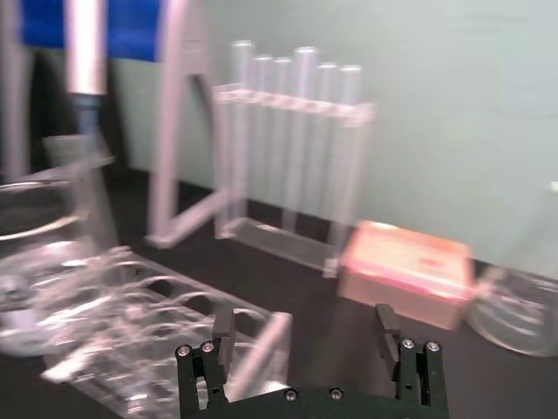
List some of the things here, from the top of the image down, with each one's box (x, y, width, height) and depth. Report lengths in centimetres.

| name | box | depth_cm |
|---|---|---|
| white pipette stand | [147, 0, 81, 249] | 35.4 |
| clear test tube rack | [215, 41, 158, 236] | 45.9 |
| glass test tube | [230, 41, 23, 179] | 41.3 |
| glass test tube | [303, 63, 34, 150] | 76.3 |
| glass beaker | [0, 181, 94, 175] | 31.0 |
| glass beaker | [466, 196, 92, 161] | 31.1 |
| orange pipette tip box | [339, 222, 133, 107] | 32.6 |

